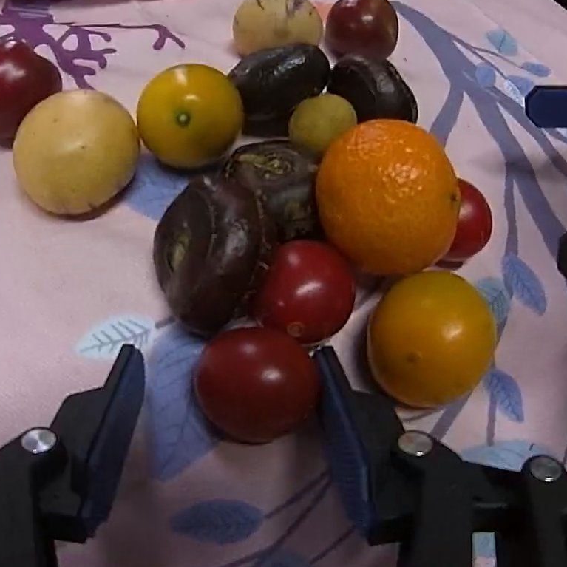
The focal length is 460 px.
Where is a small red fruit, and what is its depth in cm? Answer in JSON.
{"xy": [305, 296], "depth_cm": 11.9}
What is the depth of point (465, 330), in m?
0.11
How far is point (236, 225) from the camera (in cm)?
11.8
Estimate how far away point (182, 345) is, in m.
0.13
